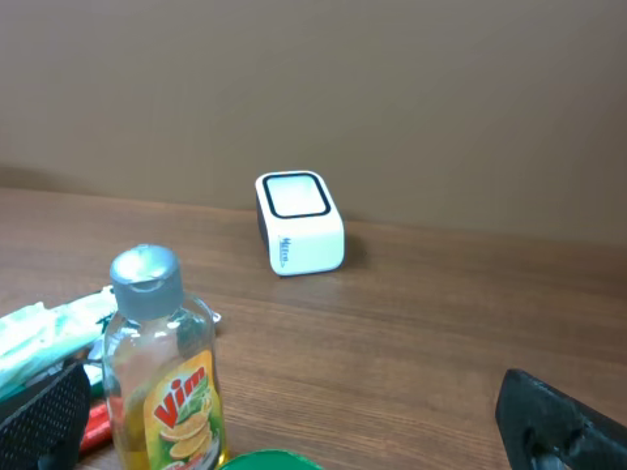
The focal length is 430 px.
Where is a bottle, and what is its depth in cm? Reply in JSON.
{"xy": [160, 363], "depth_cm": 19.9}
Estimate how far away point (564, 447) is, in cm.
7.2
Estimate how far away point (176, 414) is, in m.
0.211
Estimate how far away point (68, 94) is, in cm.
65.9
